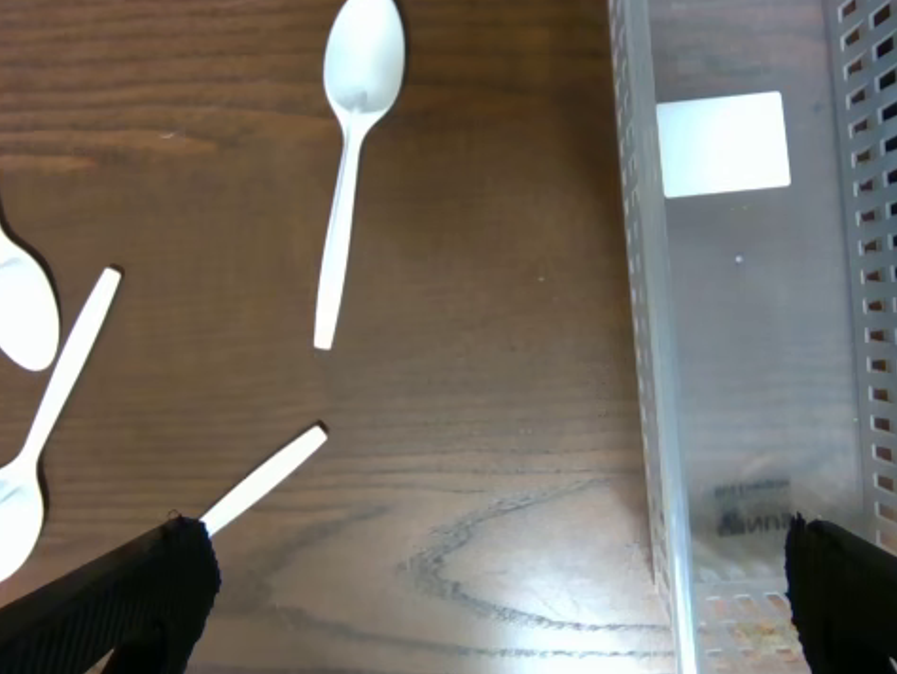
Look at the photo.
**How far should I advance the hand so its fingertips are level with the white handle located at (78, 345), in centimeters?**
Something like 19.4 cm.

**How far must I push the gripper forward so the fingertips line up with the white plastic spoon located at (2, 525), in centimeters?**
About 15.5 cm along the axis.

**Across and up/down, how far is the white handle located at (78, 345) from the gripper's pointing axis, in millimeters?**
You'd move 202 mm left and 63 mm down.

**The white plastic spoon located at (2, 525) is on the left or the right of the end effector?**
Pretty sure it's left.

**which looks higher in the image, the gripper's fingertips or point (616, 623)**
In the image, the gripper's fingertips appear higher than point (616, 623).

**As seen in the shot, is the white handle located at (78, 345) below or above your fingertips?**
The white handle located at (78, 345) appears above the fingertips in the shot.

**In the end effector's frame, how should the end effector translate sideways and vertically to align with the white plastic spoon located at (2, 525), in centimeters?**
Shift 24.0 cm left and 14.2 cm down.

